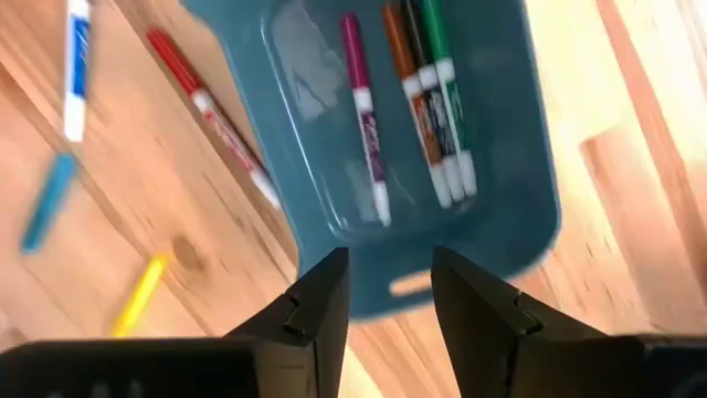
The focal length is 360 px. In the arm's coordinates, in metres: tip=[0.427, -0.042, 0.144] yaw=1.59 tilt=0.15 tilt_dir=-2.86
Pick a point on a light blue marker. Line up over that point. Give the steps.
Light blue marker: pixel (62, 173)
Where the gripper would land: (383, 181)
Offset right in the image ~ -0.225 m
Offset up in the image ~ 0.005 m
Image right, in the arm's axes = (cos(yaw), sin(yaw)) = (cos(1.59), sin(1.59)) = (-0.019, 1.000)
Image up, in the arm's axes = (-sin(yaw), cos(yaw)) = (-1.000, -0.019)
Move = offset right * image right + offset up * image up = -0.225 * (-0.019, 1.000) + 0.005 * (-1.000, -0.019) = (-0.001, -0.225) m
Target = tip + move = (0.427, -0.042) + (-0.001, -0.225) = (0.426, -0.267) m
Distance to move = sqrt((-0.001)**2 + (-0.225)**2) = 0.225 m
Lined up before moving (within 0.02 m)? 0.225 >= 0.02, so no
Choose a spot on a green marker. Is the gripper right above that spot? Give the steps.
Green marker: pixel (440, 48)
Where the gripper would land: (383, 181)
Offset right in the image ~ 0.034 m
Offset up in the image ~ 0.086 m
Image right, in the arm's axes = (cos(yaw), sin(yaw)) = (cos(1.59), sin(1.59)) = (-0.019, 1.000)
Image up, in the arm's axes = (-sin(yaw), cos(yaw)) = (-1.000, -0.019)
Move = offset right * image right + offset up * image up = 0.034 * (-0.019, 1.000) + 0.086 * (-1.000, -0.019) = (-0.087, 0.032) m
Target = tip + move = (0.427, -0.042) + (-0.087, 0.032) = (0.340, -0.010) m
Distance to move = sqrt((-0.087)**2 + 0.032**2) = 0.093 m
Lined up (within 0.02 m)? 0.093 >= 0.02, so no
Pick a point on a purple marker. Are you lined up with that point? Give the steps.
Purple marker: pixel (349, 22)
Where the gripper would land: (383, 181)
Offset right in the image ~ -0.023 m
Offset up in the image ~ 0.101 m
Image right, in the arm's axes = (cos(yaw), sin(yaw)) = (cos(1.59), sin(1.59)) = (-0.019, 1.000)
Image up, in the arm's axes = (-sin(yaw), cos(yaw)) = (-1.000, -0.019)
Move = offset right * image right + offset up * image up = -0.023 * (-0.019, 1.000) + 0.101 * (-1.000, -0.019) = (-0.101, -0.025) m
Target = tip + move = (0.427, -0.042) + (-0.101, -0.025) = (0.326, -0.067) m
Distance to move = sqrt((-0.101)**2 + (-0.025)**2) = 0.104 m
Lined up (within 0.02 m)? 0.104 >= 0.02, so no
